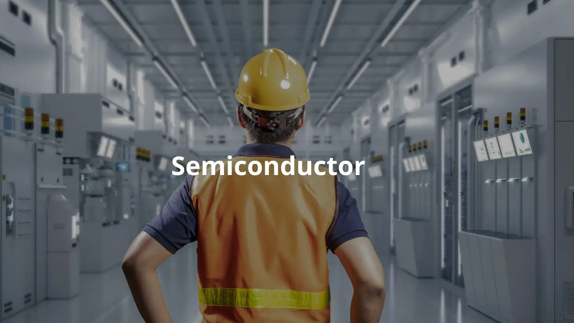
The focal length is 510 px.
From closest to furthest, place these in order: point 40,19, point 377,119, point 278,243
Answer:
point 278,243 → point 40,19 → point 377,119

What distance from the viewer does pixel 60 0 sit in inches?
415

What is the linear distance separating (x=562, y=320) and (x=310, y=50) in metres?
11.3

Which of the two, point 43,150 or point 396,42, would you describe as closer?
point 43,150

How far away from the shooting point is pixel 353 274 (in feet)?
4.18

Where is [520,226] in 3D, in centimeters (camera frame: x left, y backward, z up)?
(-282, -632, -79)

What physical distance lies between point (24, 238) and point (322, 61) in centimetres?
1198

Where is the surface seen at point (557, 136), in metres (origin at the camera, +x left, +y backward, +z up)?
(-2.94, -5.70, 0.27)

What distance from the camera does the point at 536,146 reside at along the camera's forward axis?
590 centimetres

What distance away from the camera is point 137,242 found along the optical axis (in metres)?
1.30

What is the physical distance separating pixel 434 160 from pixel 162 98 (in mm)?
15228

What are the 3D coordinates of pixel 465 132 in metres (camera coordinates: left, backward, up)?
(-2.89, -8.46, 0.47)

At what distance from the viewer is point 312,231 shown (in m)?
1.27

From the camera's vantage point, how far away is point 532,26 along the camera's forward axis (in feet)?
29.4

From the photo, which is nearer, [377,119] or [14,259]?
[14,259]

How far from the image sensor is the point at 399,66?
17536 millimetres

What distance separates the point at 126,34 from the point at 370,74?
884 cm

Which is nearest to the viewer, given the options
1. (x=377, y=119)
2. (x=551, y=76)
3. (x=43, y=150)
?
(x=551, y=76)

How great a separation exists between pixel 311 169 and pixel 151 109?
1925 cm

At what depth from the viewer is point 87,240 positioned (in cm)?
968

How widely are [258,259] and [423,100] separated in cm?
1447

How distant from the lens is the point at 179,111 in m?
26.7
